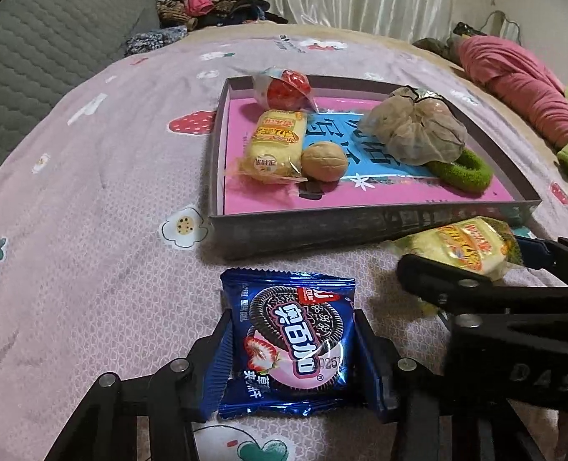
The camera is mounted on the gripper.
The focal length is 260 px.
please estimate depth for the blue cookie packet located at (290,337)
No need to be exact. I'd say 0.10 metres.
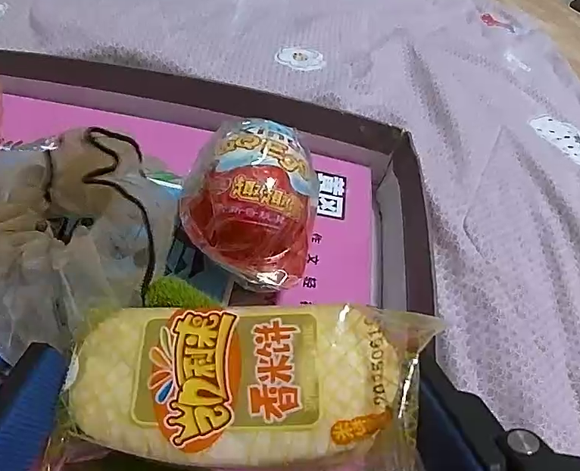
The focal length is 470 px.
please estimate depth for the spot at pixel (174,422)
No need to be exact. I'd say 0.09 metres.
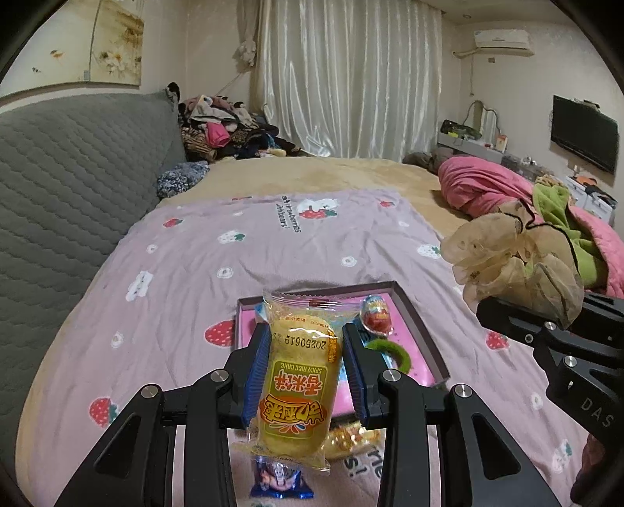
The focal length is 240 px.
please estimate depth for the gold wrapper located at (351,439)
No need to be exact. I'd say 0.24 metres.
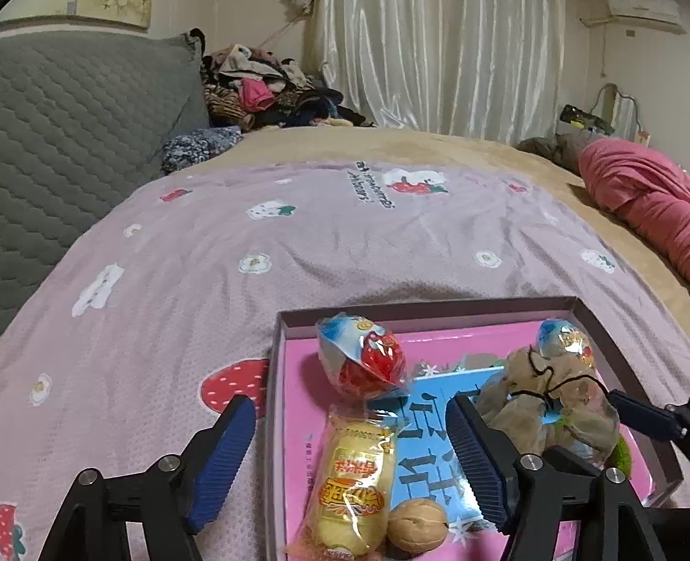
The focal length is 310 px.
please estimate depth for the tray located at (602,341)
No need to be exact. I'd say 0.23 metres.
